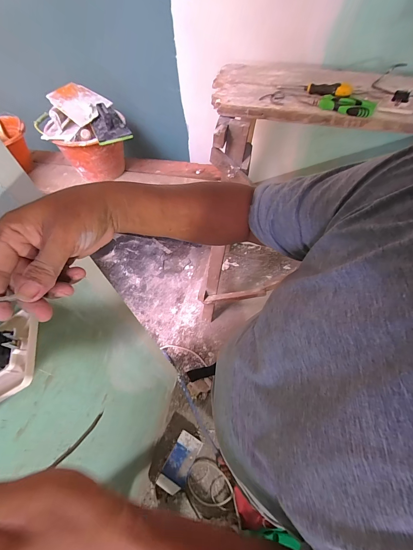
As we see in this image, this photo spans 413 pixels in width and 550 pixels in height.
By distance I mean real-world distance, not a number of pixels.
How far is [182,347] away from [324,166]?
1.16 meters

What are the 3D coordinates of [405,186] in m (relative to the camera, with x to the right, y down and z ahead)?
(0.168, -0.075, 0.220)

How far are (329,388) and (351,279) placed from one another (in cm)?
9.5

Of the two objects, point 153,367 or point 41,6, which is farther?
point 41,6

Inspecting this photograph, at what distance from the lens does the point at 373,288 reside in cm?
21.2

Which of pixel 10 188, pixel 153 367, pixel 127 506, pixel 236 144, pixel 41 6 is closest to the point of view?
pixel 127 506

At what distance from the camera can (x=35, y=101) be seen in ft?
5.38

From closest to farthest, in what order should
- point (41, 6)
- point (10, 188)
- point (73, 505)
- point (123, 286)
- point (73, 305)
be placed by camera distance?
1. point (73, 505)
2. point (10, 188)
3. point (73, 305)
4. point (41, 6)
5. point (123, 286)

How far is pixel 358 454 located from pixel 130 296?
1728mm

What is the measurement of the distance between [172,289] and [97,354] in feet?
4.29

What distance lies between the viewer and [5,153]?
10.21 inches

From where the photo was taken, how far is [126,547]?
0.650 feet

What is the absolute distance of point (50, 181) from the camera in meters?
1.08

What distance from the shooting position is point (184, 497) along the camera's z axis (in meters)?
1.10

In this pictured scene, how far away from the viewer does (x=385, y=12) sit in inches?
32.28

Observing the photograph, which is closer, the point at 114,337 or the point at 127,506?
the point at 127,506

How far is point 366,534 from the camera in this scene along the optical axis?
0.548 ft

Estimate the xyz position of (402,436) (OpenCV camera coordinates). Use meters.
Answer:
(0.122, 0.101, 0.162)

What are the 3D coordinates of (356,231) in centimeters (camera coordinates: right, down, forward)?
(13.8, -4.0, 24.0)

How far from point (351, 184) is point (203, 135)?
3.777 ft

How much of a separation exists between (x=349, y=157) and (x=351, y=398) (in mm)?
1211

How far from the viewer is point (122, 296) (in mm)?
1816

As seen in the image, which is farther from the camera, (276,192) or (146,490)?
(146,490)
